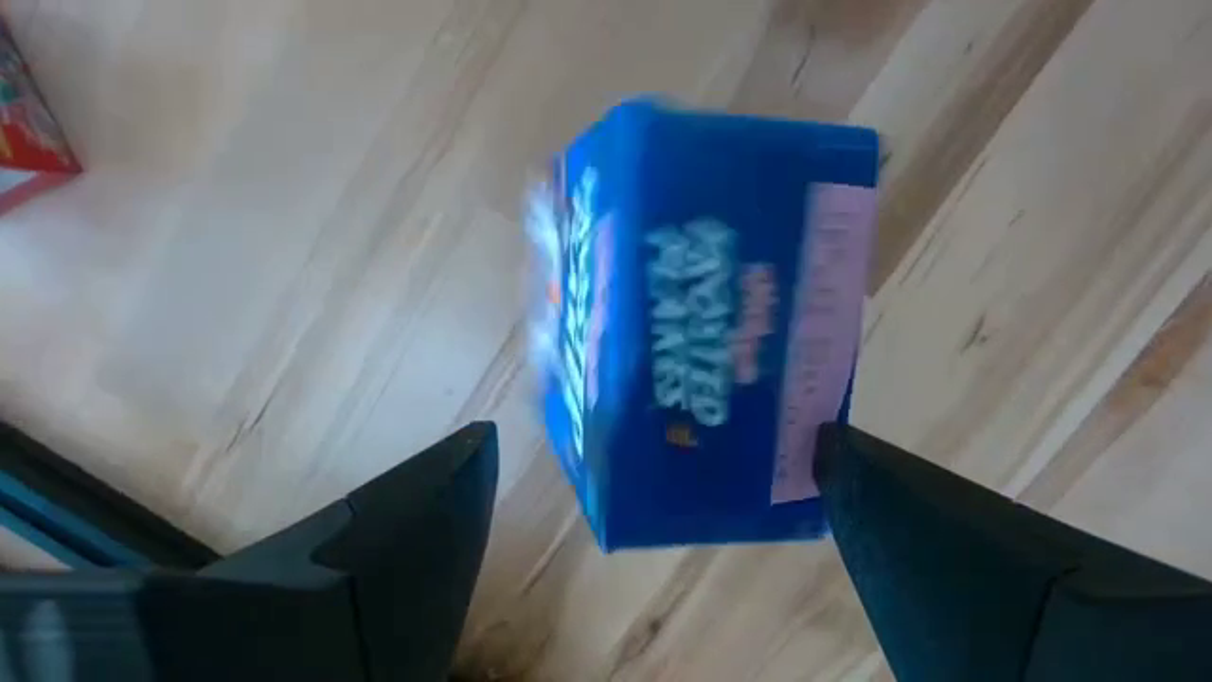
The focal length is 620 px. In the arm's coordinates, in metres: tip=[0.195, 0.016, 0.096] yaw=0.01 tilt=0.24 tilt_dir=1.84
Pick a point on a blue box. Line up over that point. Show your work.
Blue box: pixel (705, 323)
Spot straight below the gripper: (666, 453)
Offset right in the picture ≈ 0.006 m
Offset up in the picture ≈ 0.025 m
Picture right, in the arm's axes = (cos(yaw), sin(yaw)) = (cos(0.01), sin(0.01)) = (1.000, 0.010)
Picture up, in the arm's axes = (-sin(yaw), cos(yaw)) = (-0.010, 1.000)
Move = offset right · picture right + offset up · picture up = 0.006 · (1.000, 0.010) + 0.025 · (-0.010, 1.000) = (0.006, 0.025) m
New position = tip + move = (0.195, 0.016) + (0.006, 0.025) = (0.201, 0.041) m
Distance to move = √(0.006² + 0.025²) = 0.026 m
Already lined up (within 0.02 m)? 0.026 ≥ 0.02, so no
